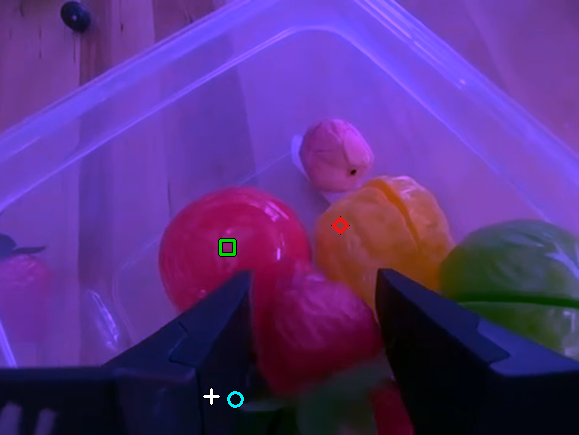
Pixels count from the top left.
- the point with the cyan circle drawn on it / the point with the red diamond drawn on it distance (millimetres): 65
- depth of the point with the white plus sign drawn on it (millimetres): 65
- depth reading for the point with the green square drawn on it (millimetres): 122
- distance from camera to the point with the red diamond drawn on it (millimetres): 129
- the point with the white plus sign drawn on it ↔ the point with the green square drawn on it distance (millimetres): 61
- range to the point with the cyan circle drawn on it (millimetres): 83
